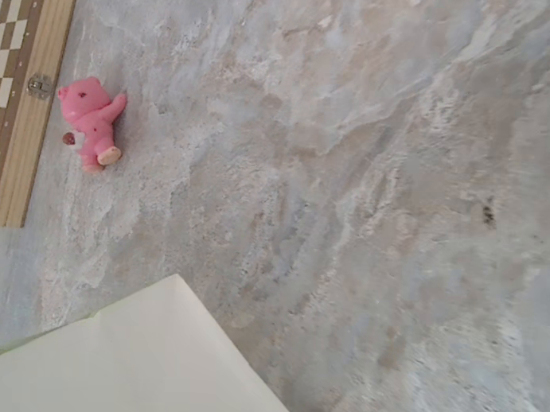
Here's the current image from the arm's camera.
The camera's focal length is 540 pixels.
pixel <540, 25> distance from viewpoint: 200 mm
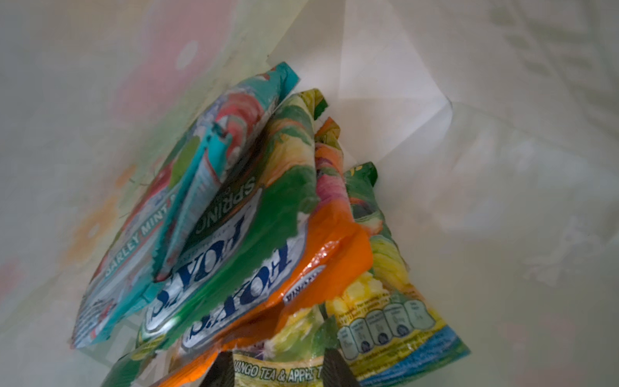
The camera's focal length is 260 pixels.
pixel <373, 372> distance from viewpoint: 102 mm
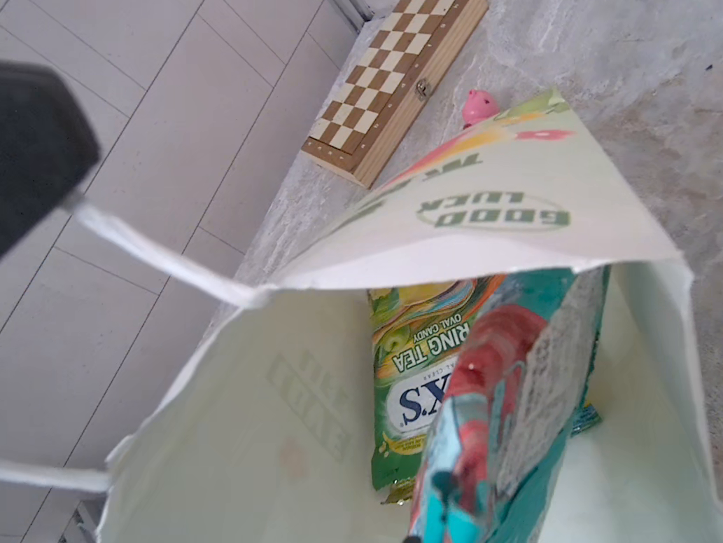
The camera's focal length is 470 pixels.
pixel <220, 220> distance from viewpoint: 687 mm
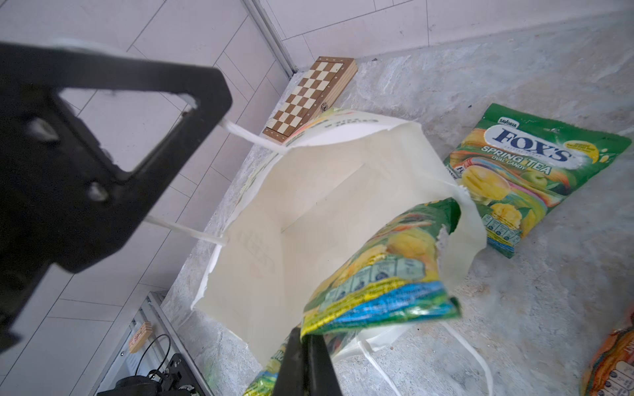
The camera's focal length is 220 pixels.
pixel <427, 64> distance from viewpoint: 429 mm
